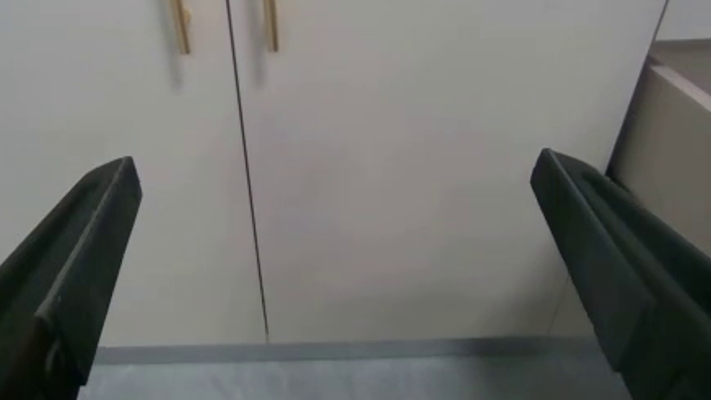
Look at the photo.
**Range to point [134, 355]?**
83.4 cm

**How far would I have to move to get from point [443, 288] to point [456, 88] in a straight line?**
30.0 cm

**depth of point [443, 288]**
73.3 cm

